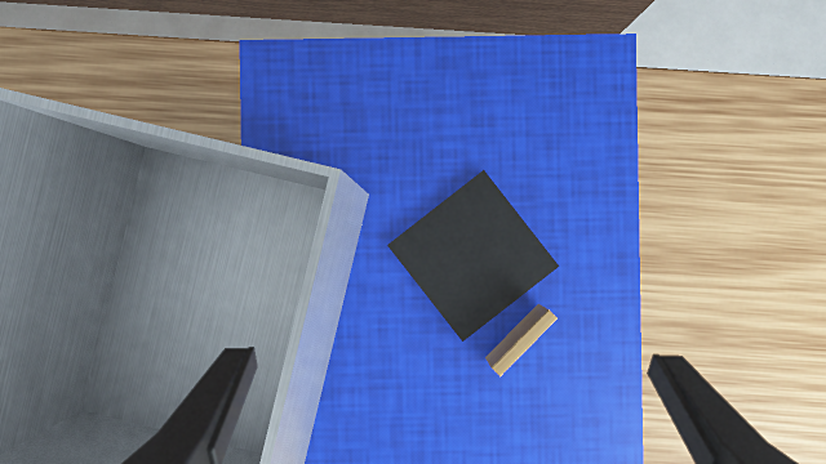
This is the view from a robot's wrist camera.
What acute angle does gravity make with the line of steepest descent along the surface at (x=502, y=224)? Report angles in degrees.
90 degrees
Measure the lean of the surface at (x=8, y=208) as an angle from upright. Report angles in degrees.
0 degrees
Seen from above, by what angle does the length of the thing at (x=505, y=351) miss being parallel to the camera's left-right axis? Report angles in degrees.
45 degrees
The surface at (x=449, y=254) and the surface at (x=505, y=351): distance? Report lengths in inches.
3 inches
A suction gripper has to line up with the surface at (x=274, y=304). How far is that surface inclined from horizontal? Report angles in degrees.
0 degrees
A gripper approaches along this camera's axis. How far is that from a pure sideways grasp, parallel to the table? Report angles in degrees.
90 degrees
